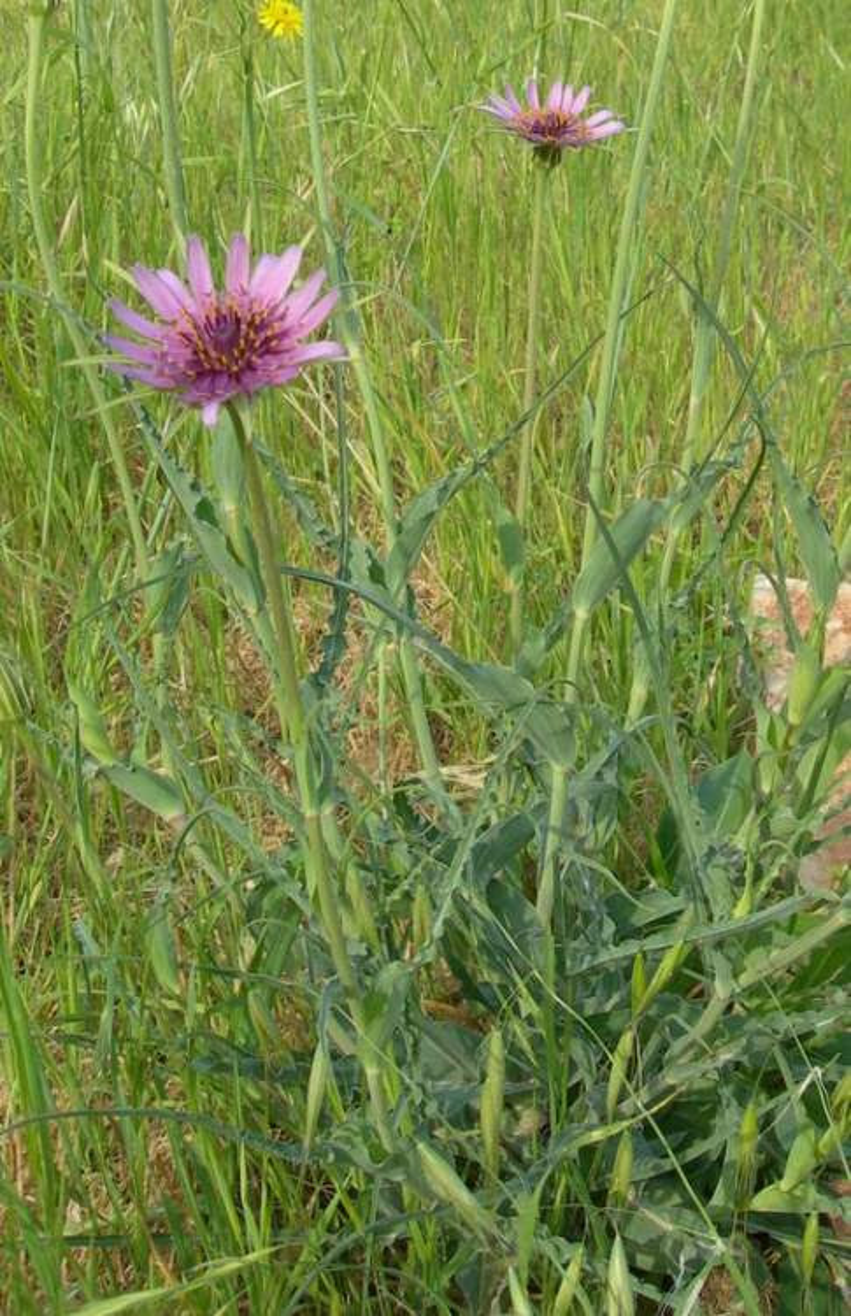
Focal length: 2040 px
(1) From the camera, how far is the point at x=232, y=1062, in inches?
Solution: 20 in
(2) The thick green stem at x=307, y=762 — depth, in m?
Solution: 0.45 m
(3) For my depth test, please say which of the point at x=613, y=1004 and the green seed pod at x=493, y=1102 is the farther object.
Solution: the point at x=613, y=1004
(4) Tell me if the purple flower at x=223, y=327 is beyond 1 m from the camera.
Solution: no
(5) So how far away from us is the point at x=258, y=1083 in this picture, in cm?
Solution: 54 cm
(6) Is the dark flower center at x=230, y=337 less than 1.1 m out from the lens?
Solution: yes
